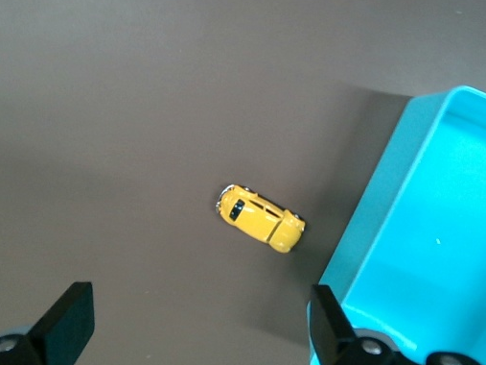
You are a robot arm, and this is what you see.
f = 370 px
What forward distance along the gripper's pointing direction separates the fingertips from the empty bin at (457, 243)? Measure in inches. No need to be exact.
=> 11
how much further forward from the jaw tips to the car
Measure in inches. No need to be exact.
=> 10
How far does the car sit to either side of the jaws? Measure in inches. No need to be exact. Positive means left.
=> -2
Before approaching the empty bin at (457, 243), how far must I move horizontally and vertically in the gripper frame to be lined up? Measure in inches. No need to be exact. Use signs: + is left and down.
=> (-11, 3)
